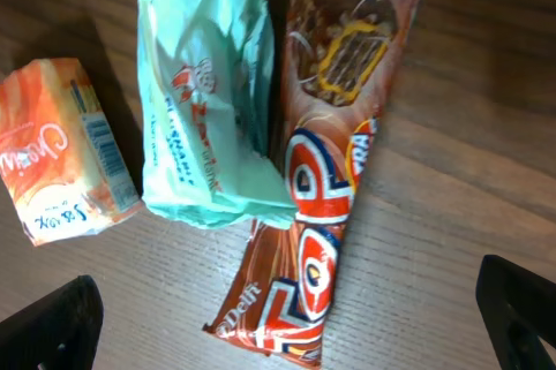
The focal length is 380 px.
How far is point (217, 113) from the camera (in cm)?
12.5
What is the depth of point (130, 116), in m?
0.17
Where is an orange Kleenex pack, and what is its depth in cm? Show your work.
Location: (38, 118)
Endpoints: (16, 72), (95, 233)
Size in the image = sqrt((95 - 16)**2 + (233 - 72)**2) = 179 px
True size ~ 7.4 cm
Depth = focal length * true size / size in the image = 380 * 7.4 / 179 = 15.7 cm
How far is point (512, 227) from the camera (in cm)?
14.4
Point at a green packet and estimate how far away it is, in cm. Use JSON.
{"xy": [215, 186], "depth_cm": 12.5}
